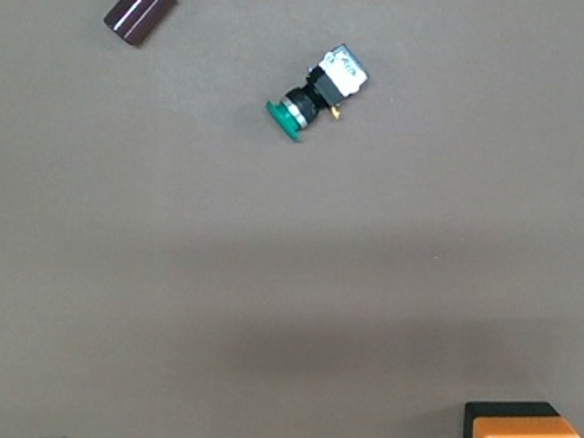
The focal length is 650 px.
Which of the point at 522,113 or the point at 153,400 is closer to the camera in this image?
the point at 522,113

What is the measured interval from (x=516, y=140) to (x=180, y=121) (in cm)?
27.4

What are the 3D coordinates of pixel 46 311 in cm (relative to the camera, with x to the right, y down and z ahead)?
(-20.9, 7.9, 55.8)

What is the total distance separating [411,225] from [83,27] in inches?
12.24

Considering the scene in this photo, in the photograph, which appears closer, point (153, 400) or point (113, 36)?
point (113, 36)

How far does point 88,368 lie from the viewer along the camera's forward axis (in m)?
0.565

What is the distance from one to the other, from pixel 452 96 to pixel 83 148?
0.998 ft

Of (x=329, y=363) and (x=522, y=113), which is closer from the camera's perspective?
(x=522, y=113)

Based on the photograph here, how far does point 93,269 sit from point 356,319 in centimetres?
22.7

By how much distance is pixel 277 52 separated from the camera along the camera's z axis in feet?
1.710

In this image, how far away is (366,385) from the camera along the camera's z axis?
1.841ft

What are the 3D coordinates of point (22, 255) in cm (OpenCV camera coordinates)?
(-22.7, 3.1, 55.2)

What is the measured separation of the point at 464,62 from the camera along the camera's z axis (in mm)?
518

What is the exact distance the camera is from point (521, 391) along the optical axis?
55.9 cm

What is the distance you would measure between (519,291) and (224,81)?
0.992 ft

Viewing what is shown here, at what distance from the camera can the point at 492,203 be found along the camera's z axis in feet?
1.755

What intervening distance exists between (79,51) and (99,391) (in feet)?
0.947

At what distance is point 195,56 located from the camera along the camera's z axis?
1.717 feet

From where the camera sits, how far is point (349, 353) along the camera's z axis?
55.7 cm

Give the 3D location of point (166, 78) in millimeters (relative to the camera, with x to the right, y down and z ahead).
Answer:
(-100, -114, 527)

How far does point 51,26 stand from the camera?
523 millimetres
